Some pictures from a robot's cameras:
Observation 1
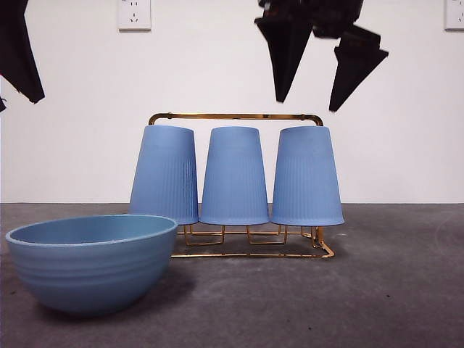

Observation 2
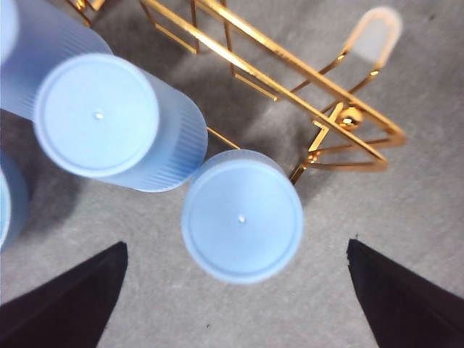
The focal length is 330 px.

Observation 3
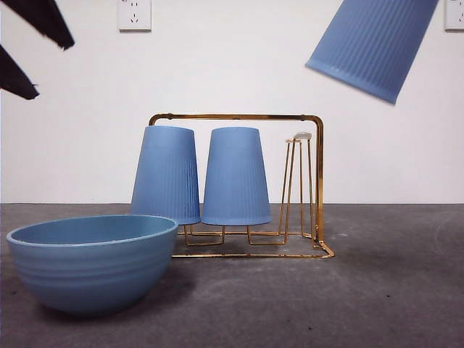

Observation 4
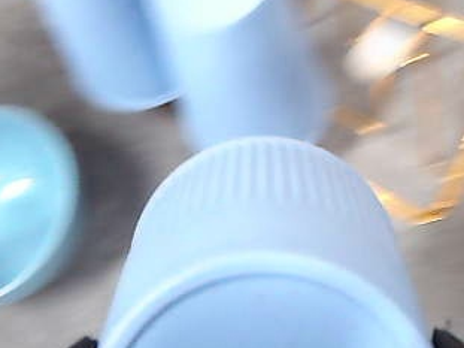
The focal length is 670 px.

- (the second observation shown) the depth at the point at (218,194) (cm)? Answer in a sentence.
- Seen from the camera, the point at (218,194) lies at a depth of 14.9 cm.
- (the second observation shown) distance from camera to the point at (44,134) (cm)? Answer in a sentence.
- The point at (44,134) is at a depth of 14.8 cm.
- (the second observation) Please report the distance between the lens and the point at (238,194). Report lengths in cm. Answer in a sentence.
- Seen from the camera, the point at (238,194) lies at a depth of 14.9 cm.
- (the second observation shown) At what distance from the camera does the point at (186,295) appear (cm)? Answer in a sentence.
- From where the picture was taken, the point at (186,295) is about 29.9 cm away.
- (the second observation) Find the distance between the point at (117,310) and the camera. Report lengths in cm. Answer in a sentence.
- The point at (117,310) lies at roughly 30.1 cm from the camera.
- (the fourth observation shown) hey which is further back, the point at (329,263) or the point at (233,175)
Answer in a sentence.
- In terms of distance to the camera, between the point at (329,263) and the point at (233,175) the larger belongs to the point at (233,175).
